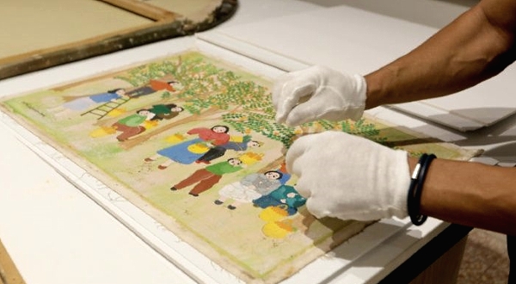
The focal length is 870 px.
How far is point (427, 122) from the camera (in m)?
1.162
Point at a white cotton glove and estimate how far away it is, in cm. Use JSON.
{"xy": [349, 176], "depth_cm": 89.9}
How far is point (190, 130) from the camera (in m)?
1.110
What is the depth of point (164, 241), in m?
0.907
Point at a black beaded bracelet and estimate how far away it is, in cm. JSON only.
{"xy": [418, 188], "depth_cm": 88.8}
